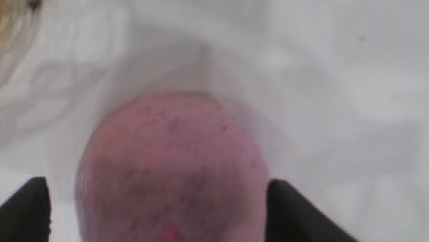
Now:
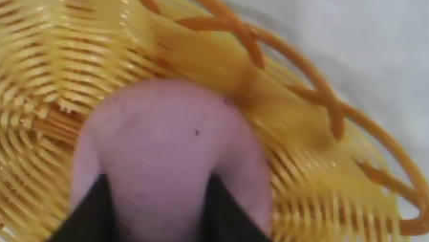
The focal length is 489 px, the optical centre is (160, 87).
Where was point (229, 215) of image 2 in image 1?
on the gripper
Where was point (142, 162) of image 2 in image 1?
out of view
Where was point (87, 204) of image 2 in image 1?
on the gripper
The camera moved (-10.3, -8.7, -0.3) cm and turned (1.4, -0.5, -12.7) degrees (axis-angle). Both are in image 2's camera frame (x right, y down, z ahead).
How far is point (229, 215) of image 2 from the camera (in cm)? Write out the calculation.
Match in image 1: it moves with the camera, so can't triangulate
Depth ≈ 10.0 cm
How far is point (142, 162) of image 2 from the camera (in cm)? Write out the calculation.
Match in image 1: out of view, so can't triangulate
Depth ≈ 10.7 cm
